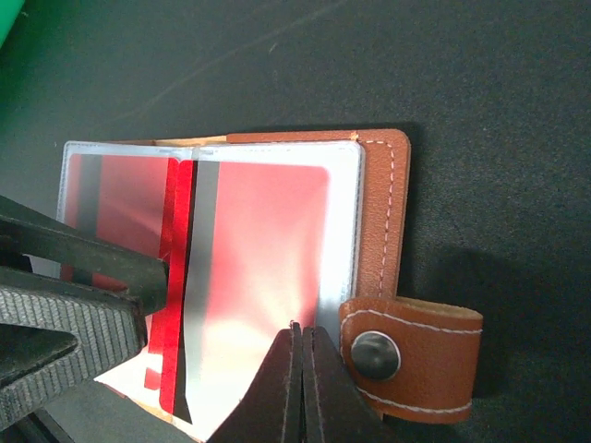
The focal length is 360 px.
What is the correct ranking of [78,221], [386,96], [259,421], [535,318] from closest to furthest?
[259,421] < [535,318] < [386,96] < [78,221]

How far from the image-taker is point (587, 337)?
70 mm

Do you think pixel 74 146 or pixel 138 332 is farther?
pixel 74 146

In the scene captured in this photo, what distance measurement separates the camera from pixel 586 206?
7.1 centimetres

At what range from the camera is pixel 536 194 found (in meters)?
0.075

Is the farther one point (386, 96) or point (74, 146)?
point (74, 146)

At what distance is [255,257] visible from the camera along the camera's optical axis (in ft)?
0.335

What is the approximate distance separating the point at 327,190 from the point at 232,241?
1.31 inches

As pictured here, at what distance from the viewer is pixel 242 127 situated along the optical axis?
0.122m

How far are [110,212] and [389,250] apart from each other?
10.7 cm

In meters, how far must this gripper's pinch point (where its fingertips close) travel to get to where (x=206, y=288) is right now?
0.036

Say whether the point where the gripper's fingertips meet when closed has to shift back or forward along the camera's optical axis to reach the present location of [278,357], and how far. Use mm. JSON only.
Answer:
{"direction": "back", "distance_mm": 21}

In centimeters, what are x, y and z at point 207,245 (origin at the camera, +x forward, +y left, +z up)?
(11.2, 2.6, -0.7)

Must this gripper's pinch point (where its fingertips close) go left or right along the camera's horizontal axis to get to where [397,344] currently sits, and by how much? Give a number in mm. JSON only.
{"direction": "right", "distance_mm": 18}

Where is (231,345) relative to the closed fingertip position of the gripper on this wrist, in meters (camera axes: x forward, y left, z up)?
(0.012, 0.021, -0.003)

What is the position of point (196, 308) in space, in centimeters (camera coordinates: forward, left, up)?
(11.4, 3.0, -2.7)

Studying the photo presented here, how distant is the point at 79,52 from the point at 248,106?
5.07 inches

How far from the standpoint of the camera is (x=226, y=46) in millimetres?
129

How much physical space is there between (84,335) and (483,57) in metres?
0.119

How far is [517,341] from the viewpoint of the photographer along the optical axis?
0.249 ft

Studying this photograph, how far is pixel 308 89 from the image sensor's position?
108 mm

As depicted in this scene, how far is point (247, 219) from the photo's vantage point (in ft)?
0.340

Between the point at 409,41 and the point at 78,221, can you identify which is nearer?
the point at 409,41

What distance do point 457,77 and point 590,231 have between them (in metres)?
0.044

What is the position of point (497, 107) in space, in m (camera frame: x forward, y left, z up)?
(0.080, -0.046, 0.026)

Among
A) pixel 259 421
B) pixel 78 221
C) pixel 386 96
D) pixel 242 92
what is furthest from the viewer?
pixel 78 221

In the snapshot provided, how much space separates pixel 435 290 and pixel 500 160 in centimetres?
3.3
